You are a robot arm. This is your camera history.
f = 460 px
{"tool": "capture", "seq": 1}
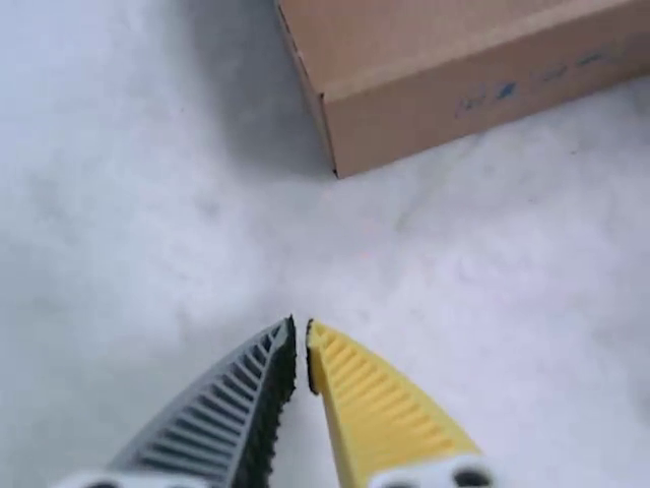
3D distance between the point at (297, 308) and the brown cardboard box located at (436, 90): 7.5 cm
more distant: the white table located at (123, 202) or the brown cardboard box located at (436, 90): the white table
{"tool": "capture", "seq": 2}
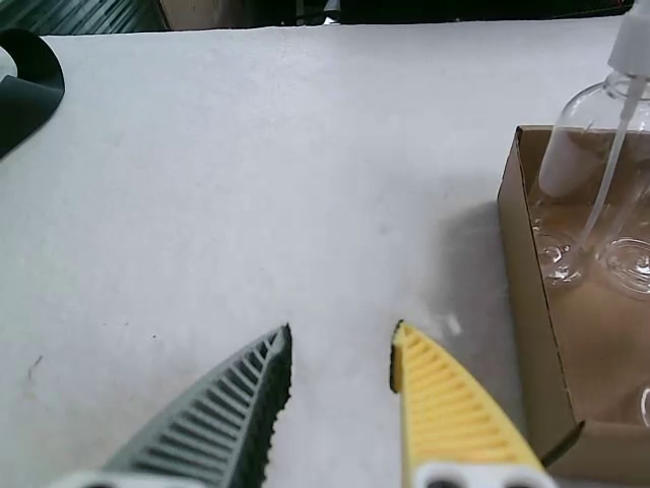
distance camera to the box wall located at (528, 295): 19.3 cm
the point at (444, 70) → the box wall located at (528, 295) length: 23.0 cm
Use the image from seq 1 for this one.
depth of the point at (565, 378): 13.6 cm
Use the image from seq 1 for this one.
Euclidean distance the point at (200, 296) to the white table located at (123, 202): 4.2 cm
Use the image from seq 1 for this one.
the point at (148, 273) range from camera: 14.9 cm
